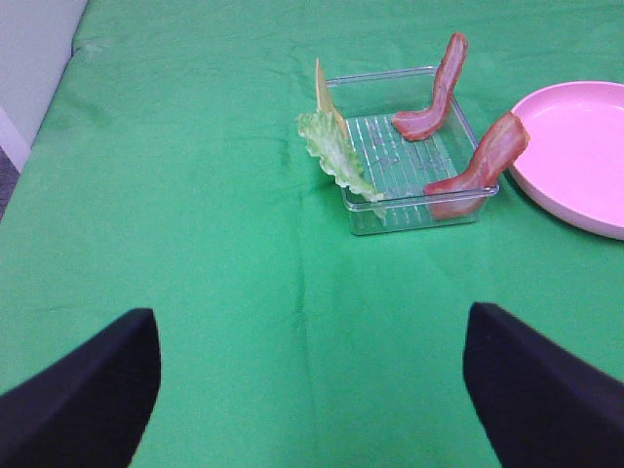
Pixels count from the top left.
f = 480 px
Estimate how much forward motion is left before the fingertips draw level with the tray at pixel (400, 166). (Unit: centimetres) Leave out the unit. 38.5
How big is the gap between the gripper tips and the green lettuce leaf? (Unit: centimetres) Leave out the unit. 31.9
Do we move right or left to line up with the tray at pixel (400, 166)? right
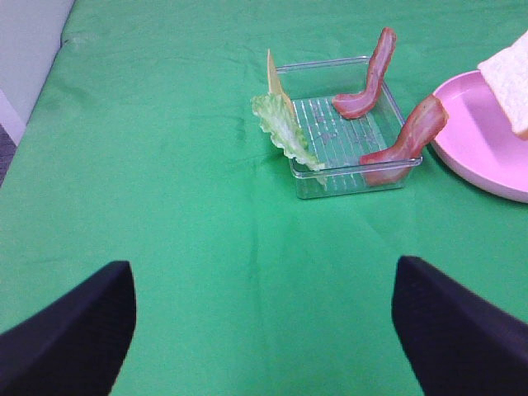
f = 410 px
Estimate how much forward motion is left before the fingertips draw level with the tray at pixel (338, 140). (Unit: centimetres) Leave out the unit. 38.5
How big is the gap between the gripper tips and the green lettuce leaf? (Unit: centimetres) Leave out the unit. 32.5
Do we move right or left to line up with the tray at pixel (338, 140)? right
